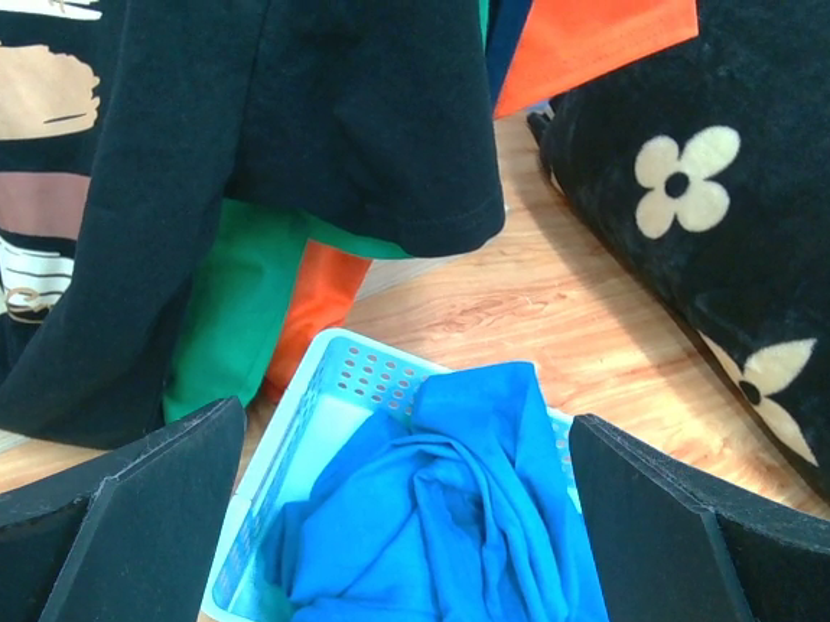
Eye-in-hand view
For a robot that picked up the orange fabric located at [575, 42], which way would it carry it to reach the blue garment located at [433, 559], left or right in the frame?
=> left
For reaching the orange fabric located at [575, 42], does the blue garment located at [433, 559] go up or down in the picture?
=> up
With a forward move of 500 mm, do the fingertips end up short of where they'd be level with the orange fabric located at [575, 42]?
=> No
